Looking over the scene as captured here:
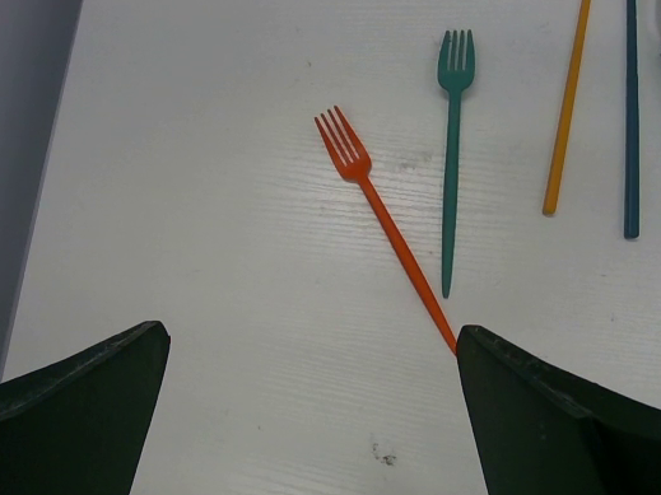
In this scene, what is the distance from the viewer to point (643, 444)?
60 millimetres

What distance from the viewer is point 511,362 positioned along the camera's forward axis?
0.353 feet

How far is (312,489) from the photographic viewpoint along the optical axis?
0.977 feet

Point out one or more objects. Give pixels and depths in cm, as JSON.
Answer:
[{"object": "white tabletop", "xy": [208, 155], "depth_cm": 35.4}, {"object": "teal fork", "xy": [450, 181], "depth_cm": 31.6}]

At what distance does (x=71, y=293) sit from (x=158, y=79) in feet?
0.554

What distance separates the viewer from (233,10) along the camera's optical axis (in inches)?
14.67

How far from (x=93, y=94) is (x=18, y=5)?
0.326ft

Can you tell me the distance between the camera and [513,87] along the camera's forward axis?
0.323 meters

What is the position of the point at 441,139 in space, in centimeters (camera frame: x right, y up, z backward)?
(7.1, 7.0, -32.5)

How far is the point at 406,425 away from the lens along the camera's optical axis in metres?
0.295

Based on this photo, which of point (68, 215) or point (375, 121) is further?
point (68, 215)

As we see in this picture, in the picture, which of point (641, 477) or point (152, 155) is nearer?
point (641, 477)

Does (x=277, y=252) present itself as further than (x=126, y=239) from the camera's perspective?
No

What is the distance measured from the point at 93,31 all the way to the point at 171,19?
66mm

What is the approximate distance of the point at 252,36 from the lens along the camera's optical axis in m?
0.366

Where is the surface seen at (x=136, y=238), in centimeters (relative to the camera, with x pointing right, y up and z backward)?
(-13.7, 0.6, -35.2)

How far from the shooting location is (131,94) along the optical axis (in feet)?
1.232

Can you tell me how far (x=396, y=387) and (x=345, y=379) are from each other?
32 mm
